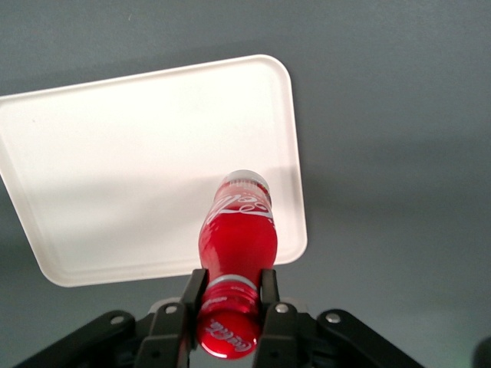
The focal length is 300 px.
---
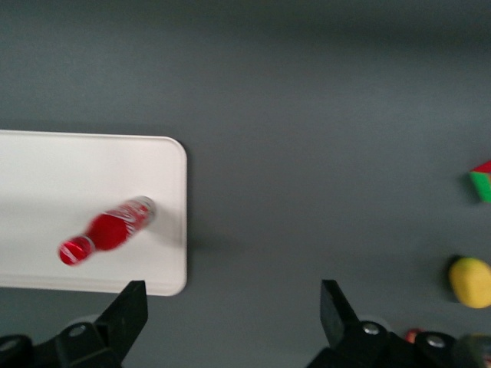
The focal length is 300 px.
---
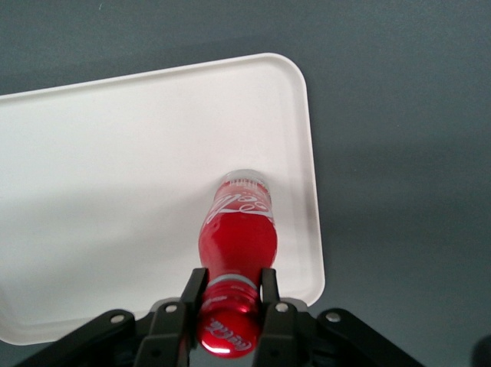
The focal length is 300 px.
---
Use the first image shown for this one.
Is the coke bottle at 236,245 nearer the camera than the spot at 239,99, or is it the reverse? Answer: The coke bottle at 236,245, it seems.
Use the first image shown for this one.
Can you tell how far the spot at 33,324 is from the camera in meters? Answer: Around 0.461 meters.
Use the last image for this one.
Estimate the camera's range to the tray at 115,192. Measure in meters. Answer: I'd say 0.299 meters.
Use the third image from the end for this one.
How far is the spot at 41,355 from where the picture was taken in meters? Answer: The spot at 41,355 sits about 0.088 meters away.
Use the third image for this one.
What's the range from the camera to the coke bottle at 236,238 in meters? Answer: Roughly 0.168 meters from the viewpoint.
